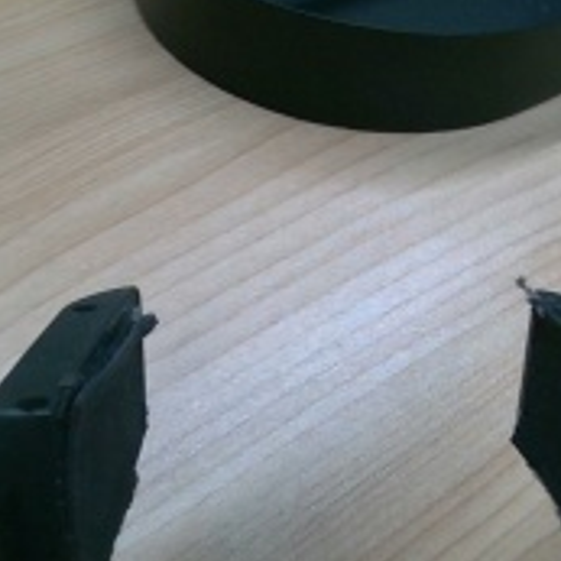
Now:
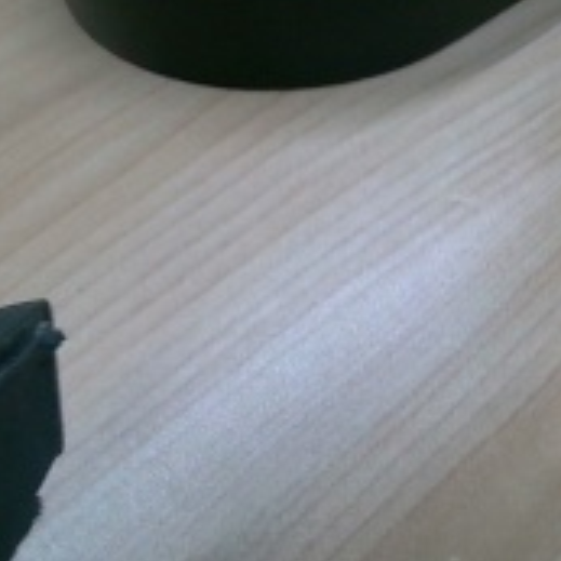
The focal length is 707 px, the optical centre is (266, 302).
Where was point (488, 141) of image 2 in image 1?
[559, 217]
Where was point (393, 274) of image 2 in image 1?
[455, 344]
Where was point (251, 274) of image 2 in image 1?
[306, 321]
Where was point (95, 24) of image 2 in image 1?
[166, 27]
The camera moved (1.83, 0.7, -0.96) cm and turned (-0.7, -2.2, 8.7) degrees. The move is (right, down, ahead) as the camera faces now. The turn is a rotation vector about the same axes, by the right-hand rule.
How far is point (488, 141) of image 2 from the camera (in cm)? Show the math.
In image 1: (559, 217)
Lens distortion: small
With the camera's turn undone = (559, 217) rotated by (0.7, 2.2, -8.7) degrees = (575, 161)
Shift in x = 575 - 488 = 87 px
Pixels from centre = 575 - 266 = 309 px
Depth = (focal length · move right - pixels from centre · move ahead) / shift = (707 · 1.83 - 309 · (-0.96)) / 87 = (1293.81 - (-296.64)) / 87 = 1590.45 / 87 = 18.3 cm
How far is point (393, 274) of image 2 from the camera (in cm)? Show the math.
In image 1: (455, 344)
Lens distortion: small
With the camera's turn undone = (455, 344) rotated by (0.7, 2.2, -8.7) degrees = (488, 304)
Shift in x = 488 - 393 = 95 px
Pixels from centre = 488 - 266 = 222 px
Depth = (focal length · move right - pixels from centre · move ahead) / shift = (707 · 1.83 - 222 · (-0.96)) / 95 = (1293.81 - (-213.12)) / 95 = 1506.93 / 95 = 15.9 cm
